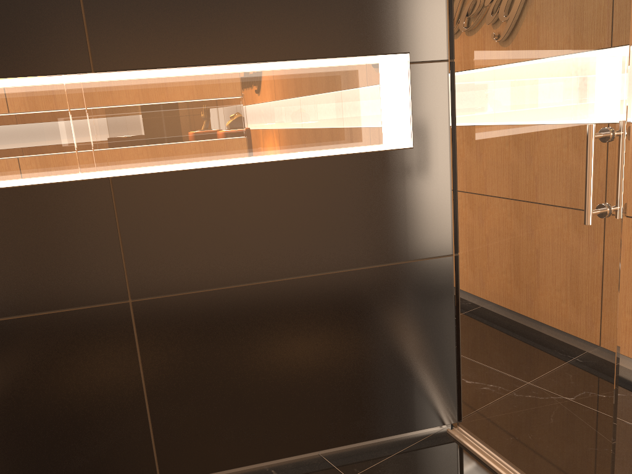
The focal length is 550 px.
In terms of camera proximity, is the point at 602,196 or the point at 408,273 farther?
the point at 408,273

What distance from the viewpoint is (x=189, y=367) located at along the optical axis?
2.40 meters

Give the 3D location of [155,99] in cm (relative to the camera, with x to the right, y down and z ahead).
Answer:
(-63, -54, 216)

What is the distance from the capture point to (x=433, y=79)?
2.38 meters

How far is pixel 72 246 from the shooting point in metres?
2.19

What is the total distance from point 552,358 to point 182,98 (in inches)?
69.2

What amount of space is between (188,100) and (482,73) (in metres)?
1.18

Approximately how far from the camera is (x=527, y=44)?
1.96 metres

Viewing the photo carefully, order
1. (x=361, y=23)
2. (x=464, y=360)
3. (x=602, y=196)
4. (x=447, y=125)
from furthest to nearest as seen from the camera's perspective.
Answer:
(x=464, y=360) > (x=447, y=125) > (x=361, y=23) > (x=602, y=196)

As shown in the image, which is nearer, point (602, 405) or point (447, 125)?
point (602, 405)

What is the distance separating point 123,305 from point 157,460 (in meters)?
0.74

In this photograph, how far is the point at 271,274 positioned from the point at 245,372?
0.47 m

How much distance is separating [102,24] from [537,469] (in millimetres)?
2473

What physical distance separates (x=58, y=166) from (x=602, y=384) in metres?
2.15

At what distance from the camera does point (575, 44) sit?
178 centimetres

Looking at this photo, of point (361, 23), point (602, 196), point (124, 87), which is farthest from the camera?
point (361, 23)

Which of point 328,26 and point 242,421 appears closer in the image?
point 328,26

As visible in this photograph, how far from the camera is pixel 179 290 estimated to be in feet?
7.63

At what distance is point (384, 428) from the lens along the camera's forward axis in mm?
2682

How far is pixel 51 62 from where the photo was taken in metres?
2.05

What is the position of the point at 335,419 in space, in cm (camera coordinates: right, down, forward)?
(9, 87, 261)

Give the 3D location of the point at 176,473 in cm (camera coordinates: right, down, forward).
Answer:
(-63, 108, 249)

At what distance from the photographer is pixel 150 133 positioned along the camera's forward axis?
2.18 metres
